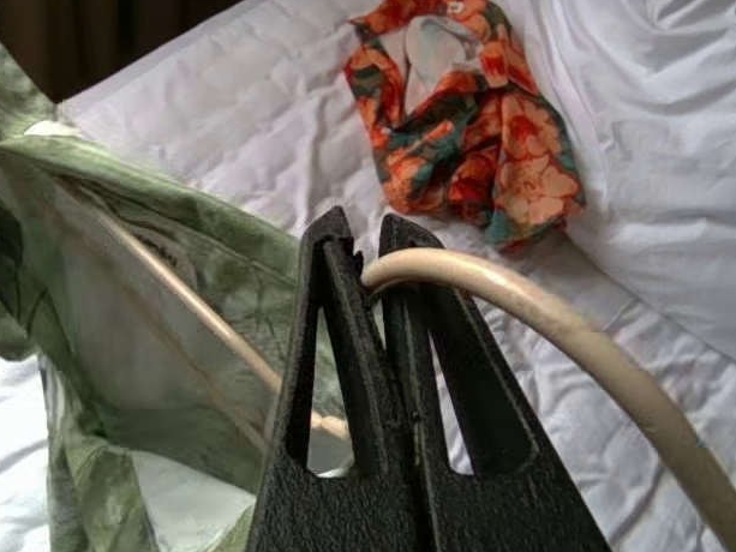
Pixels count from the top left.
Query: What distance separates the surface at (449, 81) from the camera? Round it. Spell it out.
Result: ninety-four centimetres
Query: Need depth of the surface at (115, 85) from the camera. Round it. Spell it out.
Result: one hundred one centimetres
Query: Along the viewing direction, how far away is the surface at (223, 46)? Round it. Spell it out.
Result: one hundred six centimetres
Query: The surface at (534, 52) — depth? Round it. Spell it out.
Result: one hundred two centimetres
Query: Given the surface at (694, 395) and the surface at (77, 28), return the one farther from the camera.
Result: the surface at (77, 28)
